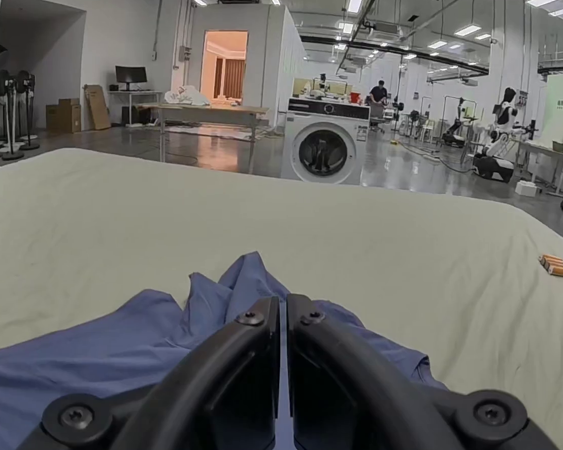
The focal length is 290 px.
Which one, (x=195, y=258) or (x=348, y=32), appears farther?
(x=348, y=32)

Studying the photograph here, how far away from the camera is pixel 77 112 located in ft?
13.582

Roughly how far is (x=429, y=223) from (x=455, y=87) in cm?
788.8

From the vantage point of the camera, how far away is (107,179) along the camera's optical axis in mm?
794

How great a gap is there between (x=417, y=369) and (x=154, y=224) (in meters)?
0.544

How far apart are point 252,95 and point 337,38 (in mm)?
3080

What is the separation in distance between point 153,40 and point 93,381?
7.191 meters

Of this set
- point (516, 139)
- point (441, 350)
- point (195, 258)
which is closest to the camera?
point (441, 350)

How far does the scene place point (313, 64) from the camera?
22.683 feet

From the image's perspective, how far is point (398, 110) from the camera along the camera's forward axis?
6.551 meters

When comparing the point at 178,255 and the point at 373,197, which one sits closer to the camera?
the point at 178,255

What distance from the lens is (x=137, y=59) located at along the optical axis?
17.110 feet

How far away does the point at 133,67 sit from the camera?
15.817 ft

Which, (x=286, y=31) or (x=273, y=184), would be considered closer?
(x=273, y=184)

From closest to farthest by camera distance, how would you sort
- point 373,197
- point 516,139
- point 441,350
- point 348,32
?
1. point 441,350
2. point 373,197
3. point 516,139
4. point 348,32

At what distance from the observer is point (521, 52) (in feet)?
13.680

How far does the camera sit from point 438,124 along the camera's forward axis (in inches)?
256.06

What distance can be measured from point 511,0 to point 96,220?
8.144 meters

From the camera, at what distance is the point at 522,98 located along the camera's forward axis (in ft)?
15.038

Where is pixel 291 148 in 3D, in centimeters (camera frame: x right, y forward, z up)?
(6.7, 197.5, 53.3)

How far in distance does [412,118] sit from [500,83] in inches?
96.84

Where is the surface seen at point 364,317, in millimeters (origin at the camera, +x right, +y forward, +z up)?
(117, 396, -136)

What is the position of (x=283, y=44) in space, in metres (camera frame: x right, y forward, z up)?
(0.031, 5.851, 4.209)
